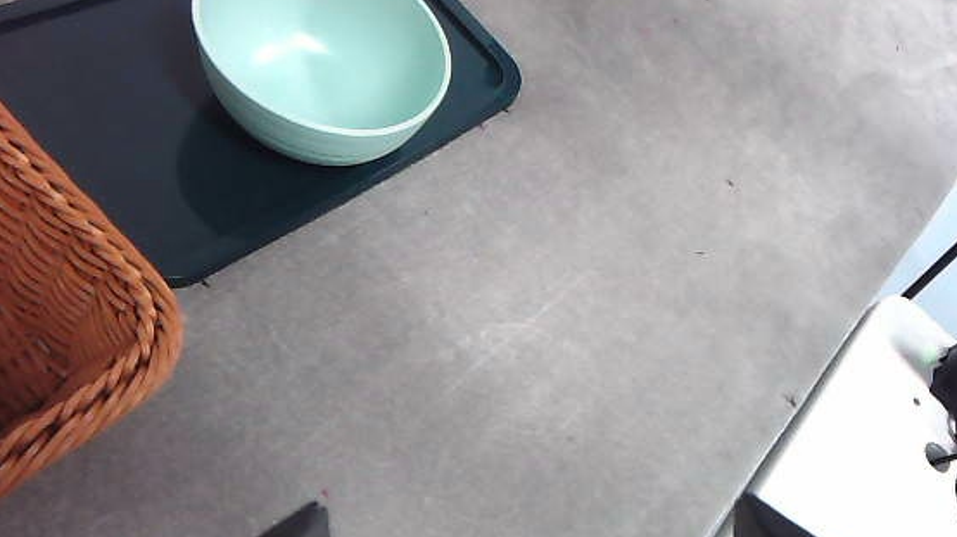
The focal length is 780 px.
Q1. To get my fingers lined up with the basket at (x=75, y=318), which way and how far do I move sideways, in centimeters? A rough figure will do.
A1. 17 centimeters left.

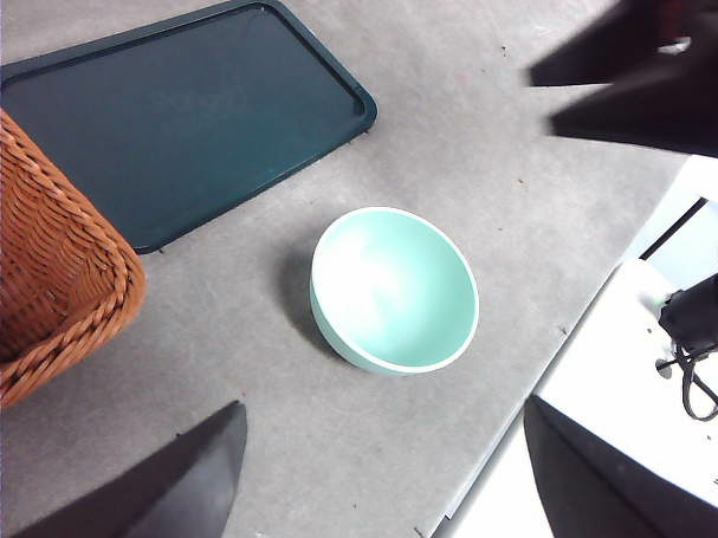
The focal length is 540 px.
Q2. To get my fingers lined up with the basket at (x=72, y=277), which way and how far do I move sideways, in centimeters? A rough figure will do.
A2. 17 centimeters left.

